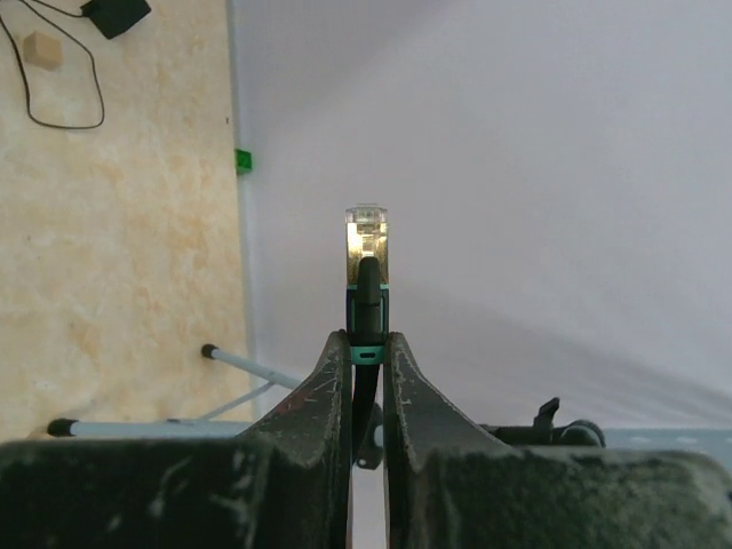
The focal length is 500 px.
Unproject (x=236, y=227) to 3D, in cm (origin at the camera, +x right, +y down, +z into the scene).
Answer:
(-20.2, -7.4, 78.1)

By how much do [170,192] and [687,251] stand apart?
2.103 feet

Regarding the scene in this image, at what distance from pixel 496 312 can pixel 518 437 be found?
0.26 metres

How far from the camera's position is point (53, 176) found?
54.9 cm

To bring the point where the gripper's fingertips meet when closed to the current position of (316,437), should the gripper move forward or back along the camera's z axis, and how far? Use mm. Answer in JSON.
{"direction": "back", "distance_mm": 72}

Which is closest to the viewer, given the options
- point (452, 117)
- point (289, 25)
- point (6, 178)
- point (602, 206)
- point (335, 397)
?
point (335, 397)

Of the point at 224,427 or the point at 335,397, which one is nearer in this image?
the point at 335,397

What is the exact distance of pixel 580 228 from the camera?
574 mm

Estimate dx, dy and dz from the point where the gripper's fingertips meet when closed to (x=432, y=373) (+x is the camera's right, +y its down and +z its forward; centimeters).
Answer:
(8.8, 11.1, 51.1)

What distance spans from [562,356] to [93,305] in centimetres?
54.7

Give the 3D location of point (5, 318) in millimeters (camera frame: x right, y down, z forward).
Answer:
(-352, 43, 492)

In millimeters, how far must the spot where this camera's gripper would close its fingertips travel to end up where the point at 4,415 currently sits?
494

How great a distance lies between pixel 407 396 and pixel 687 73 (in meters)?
0.60

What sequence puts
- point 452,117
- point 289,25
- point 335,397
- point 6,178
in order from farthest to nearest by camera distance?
point 289,25 > point 452,117 > point 6,178 > point 335,397

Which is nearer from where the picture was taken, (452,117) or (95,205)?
(95,205)

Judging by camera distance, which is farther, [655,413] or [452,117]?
[452,117]

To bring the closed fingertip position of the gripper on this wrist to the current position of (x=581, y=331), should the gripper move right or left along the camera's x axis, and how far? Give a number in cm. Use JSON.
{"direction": "right", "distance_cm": 25.2}

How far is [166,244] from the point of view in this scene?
66.5 centimetres

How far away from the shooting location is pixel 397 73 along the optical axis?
0.70 meters

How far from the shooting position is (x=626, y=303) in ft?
1.80

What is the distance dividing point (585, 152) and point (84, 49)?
0.61 meters

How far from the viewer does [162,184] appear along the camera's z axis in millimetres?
673

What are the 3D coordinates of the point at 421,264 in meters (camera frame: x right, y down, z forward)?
(0.076, -0.013, 0.671)

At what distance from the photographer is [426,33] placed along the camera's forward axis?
2.220 feet

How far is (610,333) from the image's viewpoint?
1.825 ft

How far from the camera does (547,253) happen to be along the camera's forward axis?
59.1cm

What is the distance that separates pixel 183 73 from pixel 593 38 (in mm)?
555
